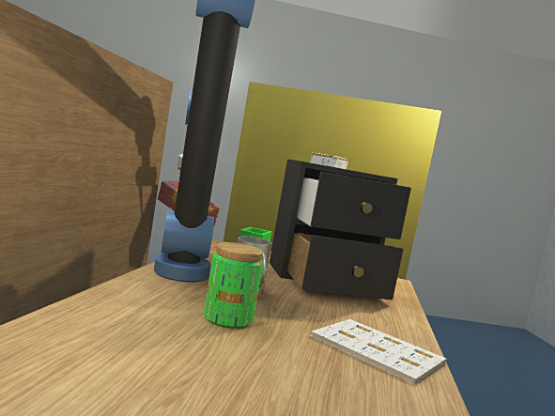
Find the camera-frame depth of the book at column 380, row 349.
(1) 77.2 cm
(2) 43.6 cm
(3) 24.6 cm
(1) 77.2 cm
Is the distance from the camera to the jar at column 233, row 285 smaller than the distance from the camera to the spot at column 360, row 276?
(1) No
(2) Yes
(2) Yes
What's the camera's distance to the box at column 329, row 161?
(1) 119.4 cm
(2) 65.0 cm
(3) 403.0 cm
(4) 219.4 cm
(1) 119.4 cm
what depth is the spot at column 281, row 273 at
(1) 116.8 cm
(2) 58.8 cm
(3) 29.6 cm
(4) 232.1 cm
(1) 116.8 cm
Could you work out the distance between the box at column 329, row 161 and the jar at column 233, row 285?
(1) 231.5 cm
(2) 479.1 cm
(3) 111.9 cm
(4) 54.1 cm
(4) 54.1 cm
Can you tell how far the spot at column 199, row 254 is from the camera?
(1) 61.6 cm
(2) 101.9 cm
(2) 101.9 cm
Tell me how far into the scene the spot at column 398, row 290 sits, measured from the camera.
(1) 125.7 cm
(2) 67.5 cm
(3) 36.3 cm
(1) 125.7 cm
